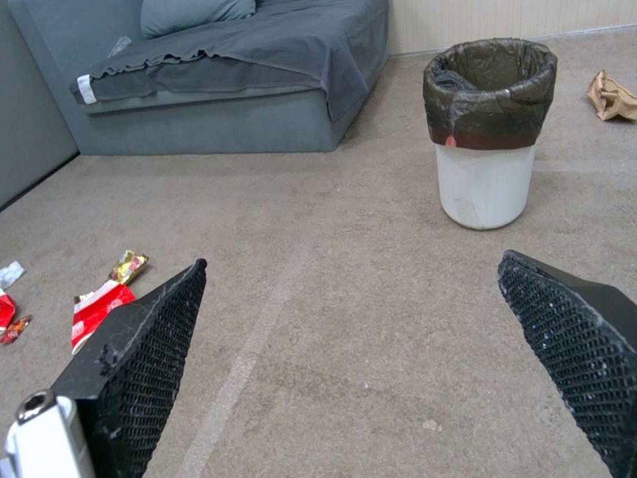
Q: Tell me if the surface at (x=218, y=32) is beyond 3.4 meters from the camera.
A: nope
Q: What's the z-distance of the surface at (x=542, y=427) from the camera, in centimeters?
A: 49.1 centimeters
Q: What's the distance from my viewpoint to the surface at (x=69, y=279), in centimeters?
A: 101.1 centimeters
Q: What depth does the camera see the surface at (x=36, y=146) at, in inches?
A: 61.0 inches
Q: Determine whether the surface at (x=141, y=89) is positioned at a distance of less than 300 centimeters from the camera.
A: yep
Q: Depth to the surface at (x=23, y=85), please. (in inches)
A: 59.1 inches
